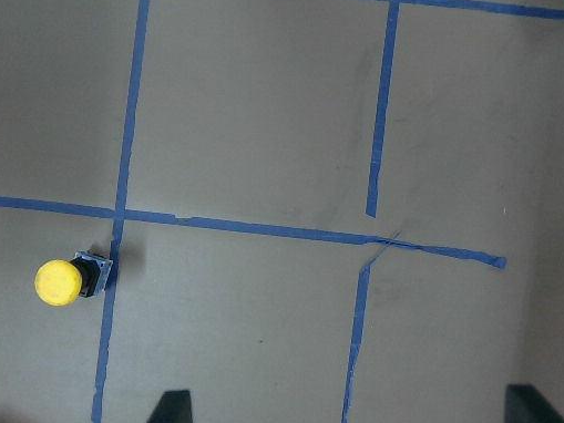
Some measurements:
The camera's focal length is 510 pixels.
> Tell me the distance from the viewpoint to pixel (429, 337). (in cm) Tell me briefly.
The camera is separated from pixel (429, 337) by 49.3 centimeters.
> Need depth of pixel (455, 239) from the camera. (in cm) Use a full sentence.
The distance from the camera to pixel (455, 239) comes out to 49.2 centimeters.
> I'd like the distance from the camera to pixel (227, 203). (in cm) Tell me briefly.
Along the camera's viewing axis, pixel (227, 203) is 50.3 centimeters out.
> How far away does pixel (555, 28) sit from the point where this was shot (cm)? Tell me briefly.
The photo places pixel (555, 28) at a depth of 48.7 centimeters.
> Are the camera and pixel (119, 114) separated by more than 90 centimeters? Return a boolean.
False
> What's the length of the vector from pixel (227, 203) to pixel (163, 156) (cm)? Use a full sentence.
A straight line from pixel (227, 203) to pixel (163, 156) would be 7.7 centimeters long.
> What is the distance between the camera and pixel (174, 119) (cm)? Use a full sentence.
From the look of it, pixel (174, 119) is 50.6 centimeters from the camera.
